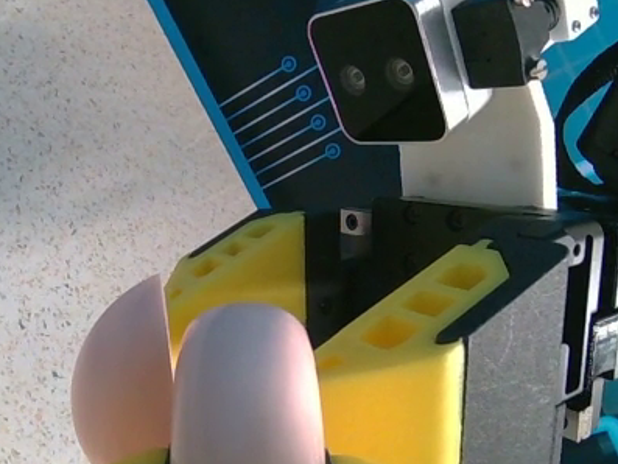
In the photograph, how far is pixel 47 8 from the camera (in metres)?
0.457

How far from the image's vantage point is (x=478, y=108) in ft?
0.581

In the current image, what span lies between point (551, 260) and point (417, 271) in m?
0.059

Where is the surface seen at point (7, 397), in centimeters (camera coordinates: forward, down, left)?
(27.2, 7.9, 14.4)

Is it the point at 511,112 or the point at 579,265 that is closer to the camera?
the point at 579,265

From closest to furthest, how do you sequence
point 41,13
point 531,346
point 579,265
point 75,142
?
point 531,346, point 579,265, point 75,142, point 41,13

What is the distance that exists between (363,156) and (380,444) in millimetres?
602

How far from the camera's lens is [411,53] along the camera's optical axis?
0.554ft

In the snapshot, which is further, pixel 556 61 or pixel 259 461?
pixel 556 61

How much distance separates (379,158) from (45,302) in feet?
1.494

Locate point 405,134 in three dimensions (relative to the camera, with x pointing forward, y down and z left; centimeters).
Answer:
(18.5, -2.9, -2.8)

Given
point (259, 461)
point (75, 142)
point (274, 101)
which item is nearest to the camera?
point (259, 461)

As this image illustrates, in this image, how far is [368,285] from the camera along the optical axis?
206 mm

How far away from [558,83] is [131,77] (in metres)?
0.420

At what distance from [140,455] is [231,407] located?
0.068 ft

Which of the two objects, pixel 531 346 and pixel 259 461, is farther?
pixel 531 346

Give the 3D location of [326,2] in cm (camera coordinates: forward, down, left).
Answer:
(67.8, -24.9, -1.7)

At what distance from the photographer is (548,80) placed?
0.644 metres

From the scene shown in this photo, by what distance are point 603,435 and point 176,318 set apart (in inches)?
27.79

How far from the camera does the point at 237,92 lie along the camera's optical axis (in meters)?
0.719

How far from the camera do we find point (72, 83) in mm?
445

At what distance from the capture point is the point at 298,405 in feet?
0.246

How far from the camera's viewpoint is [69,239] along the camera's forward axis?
364 mm
